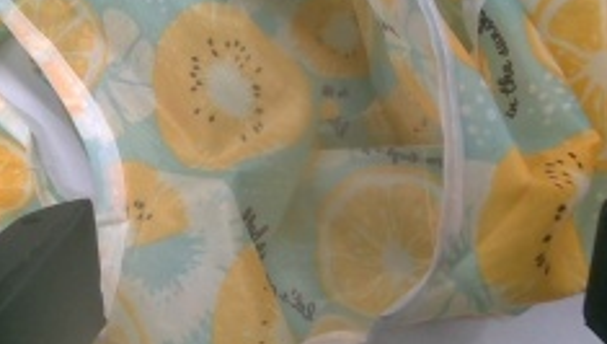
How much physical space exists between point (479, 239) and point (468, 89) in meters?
0.039

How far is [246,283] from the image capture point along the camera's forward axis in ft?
0.433

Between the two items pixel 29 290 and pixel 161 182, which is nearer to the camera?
pixel 29 290

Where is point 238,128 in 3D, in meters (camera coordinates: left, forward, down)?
(0.017, 0.147, -0.011)

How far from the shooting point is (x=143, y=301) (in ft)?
0.434

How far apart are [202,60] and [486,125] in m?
0.076

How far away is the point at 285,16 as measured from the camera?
0.254 metres

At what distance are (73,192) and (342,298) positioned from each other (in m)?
0.133

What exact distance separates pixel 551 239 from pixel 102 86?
131 mm

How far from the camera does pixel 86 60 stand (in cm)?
15.9

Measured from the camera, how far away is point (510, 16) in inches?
6.53

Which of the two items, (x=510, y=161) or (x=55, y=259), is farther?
(x=510, y=161)

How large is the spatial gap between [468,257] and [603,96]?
0.071m

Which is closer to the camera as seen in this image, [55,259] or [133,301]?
[55,259]

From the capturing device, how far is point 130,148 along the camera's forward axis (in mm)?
149

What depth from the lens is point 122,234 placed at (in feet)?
0.456

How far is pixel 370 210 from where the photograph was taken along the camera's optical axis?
171 millimetres

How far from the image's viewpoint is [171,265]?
13.4 centimetres

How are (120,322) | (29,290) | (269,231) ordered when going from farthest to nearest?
(269,231), (120,322), (29,290)

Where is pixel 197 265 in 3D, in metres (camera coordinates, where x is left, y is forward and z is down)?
(0.025, 0.133, 0.022)

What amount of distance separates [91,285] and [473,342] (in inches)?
6.27

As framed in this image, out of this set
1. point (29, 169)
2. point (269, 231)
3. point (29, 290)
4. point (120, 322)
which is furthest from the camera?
point (29, 169)

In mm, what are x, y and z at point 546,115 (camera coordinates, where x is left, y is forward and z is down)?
(-68, 159, -16)
